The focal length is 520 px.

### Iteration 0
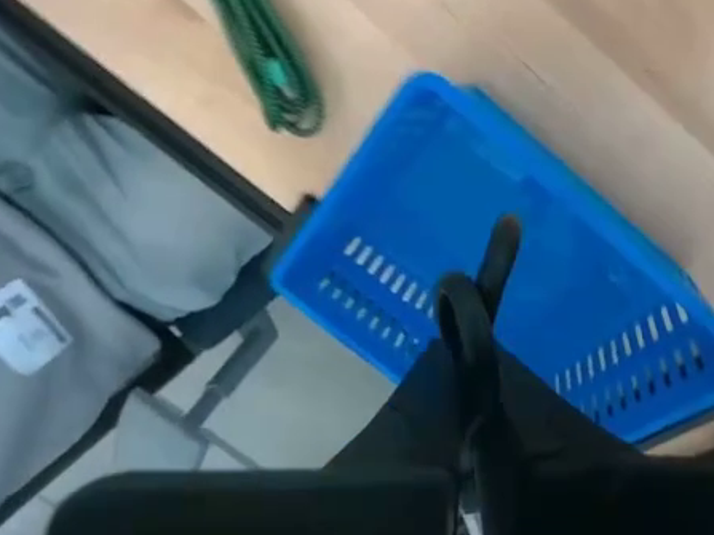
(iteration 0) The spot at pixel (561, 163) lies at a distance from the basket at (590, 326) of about 3.4 in.

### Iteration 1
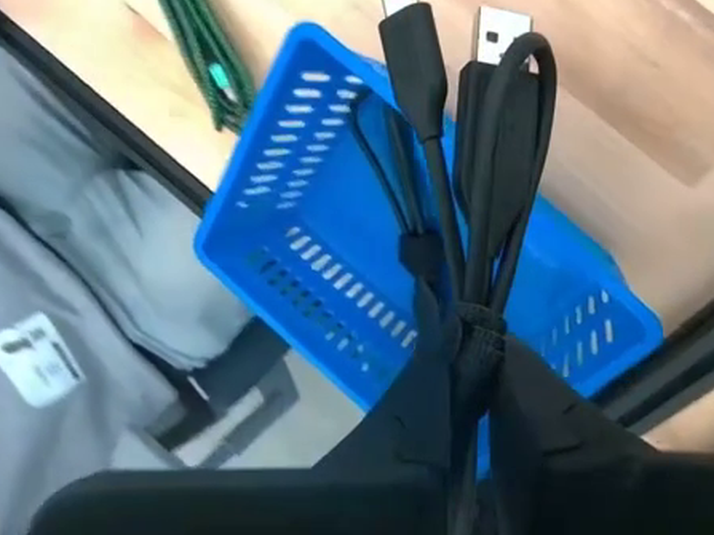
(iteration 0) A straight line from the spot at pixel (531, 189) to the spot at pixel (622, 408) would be 3.9 in long.

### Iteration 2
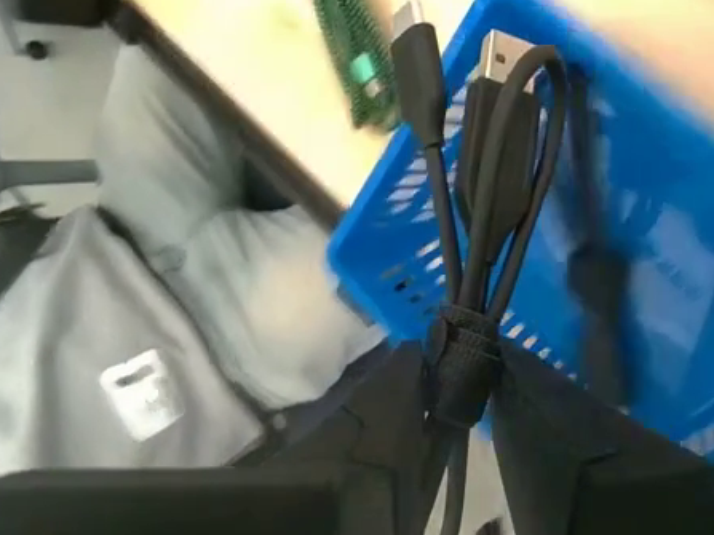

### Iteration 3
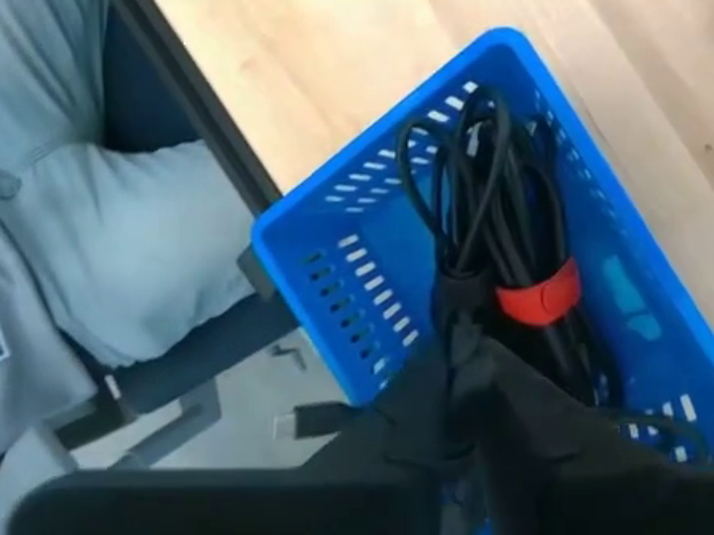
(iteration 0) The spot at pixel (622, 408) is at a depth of 8.1 in.
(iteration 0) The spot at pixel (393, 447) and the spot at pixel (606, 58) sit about 6.8 in from each other.
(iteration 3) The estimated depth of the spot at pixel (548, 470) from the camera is 2.4 in.
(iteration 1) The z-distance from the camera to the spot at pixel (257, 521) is 1.4 in.
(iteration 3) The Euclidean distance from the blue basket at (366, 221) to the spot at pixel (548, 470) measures 7.1 in.
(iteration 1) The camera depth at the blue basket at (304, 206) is 10.4 in.
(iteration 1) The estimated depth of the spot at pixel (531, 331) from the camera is 9.1 in.
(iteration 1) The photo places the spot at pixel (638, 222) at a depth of 7.5 in.
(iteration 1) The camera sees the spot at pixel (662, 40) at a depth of 6.5 in.
